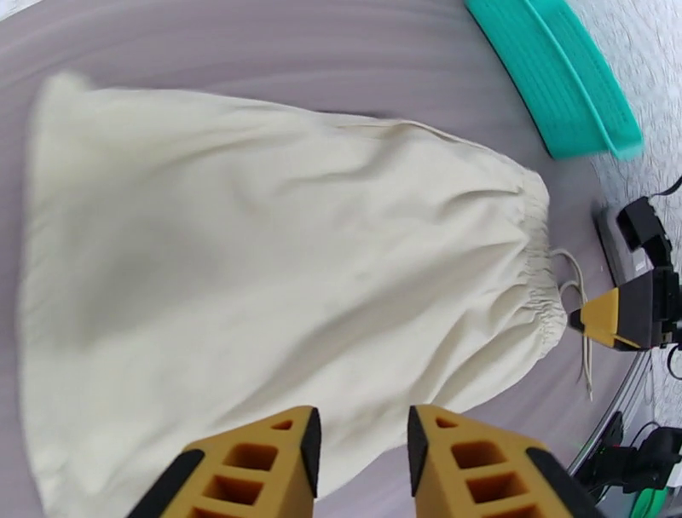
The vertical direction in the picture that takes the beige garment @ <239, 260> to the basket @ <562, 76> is up.
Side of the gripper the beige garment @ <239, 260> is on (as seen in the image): left
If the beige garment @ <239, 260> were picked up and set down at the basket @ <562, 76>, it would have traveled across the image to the right.
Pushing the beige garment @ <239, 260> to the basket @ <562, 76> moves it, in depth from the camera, farther
